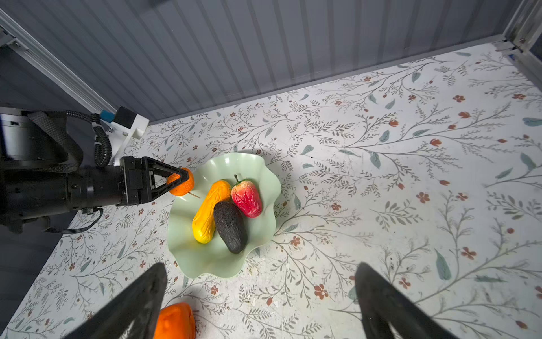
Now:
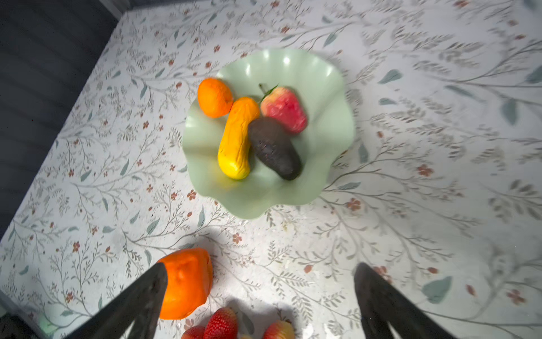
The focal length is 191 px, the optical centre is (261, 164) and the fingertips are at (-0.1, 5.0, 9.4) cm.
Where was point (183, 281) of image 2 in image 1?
[168, 329]
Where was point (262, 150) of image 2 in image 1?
[218, 227]
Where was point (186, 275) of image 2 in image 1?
[170, 324]
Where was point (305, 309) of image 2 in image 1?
[270, 338]
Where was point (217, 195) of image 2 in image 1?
[193, 260]
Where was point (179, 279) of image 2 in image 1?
[165, 328]
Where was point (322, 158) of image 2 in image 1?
[268, 211]
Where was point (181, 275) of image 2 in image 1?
[167, 324]
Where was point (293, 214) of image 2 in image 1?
[255, 259]
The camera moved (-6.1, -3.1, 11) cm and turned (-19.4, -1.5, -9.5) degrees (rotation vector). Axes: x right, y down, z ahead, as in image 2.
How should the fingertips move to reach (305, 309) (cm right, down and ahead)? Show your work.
In image 1: (270, 338)
Lens distortion: small
Without the rotation = (270, 338) rotated by (19.4, 1.5, 9.5) degrees = (254, 245)
Disparity in y = 245 - 309 = -64 px
Pixels from centre = 245 - 164 = 81 px
Depth = (focal length * move down - pixels from centre * move ahead) / disparity = (191 * (-3.1) - 81 * 11) / (-64) = (-592.1 - 891) / (-64) = -1483.1 / (-64) = 23.2 cm
Right of the camera: about 5.3 cm
Down from the camera: about 16.6 cm
Offset = (right, down, depth) - fingertips = (5.3, 16.6, 23.2) - (-0.1, 5.0, 9.4) = (5.4, 11.6, 13.8) cm
Between the fingers? no
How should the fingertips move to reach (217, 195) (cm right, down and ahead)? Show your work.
In image 1: (193, 260)
Lens distortion: small, but non-square pixels can throw off triangulation
Estimated depth: about 23.5 cm
Right of the camera: about -5.4 cm
Down from the camera: about 3.6 cm
Offset = (right, down, depth) - fingertips = (-5.4, 3.6, 23.5) - (-0.1, 5.0, 9.4) = (-5.3, -1.4, 14.1) cm
Between the fingers? no
